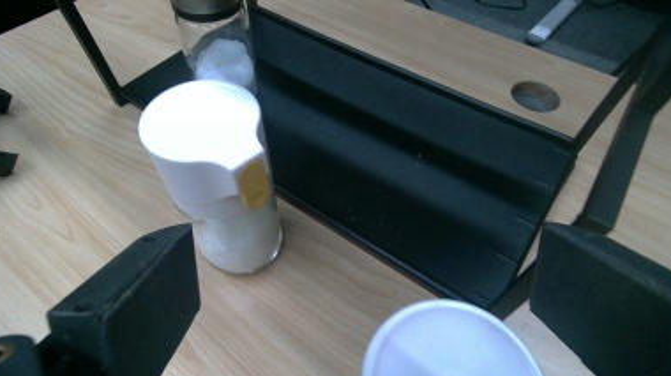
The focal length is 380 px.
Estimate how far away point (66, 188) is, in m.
0.327
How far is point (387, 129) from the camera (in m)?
0.349
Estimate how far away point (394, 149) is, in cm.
33.6
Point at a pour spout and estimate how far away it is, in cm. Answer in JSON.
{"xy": [255, 186], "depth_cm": 18.7}
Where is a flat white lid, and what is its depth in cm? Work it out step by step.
Position in the image: (451, 366)
Edges: (364, 360), (534, 360)
Size in the image = 534 − 364 = 170 px
Actual size ≈ 5.6 cm
Depth = focal length × actual size / size in the image = 380 × 5.6 / 170 = 12.5 cm
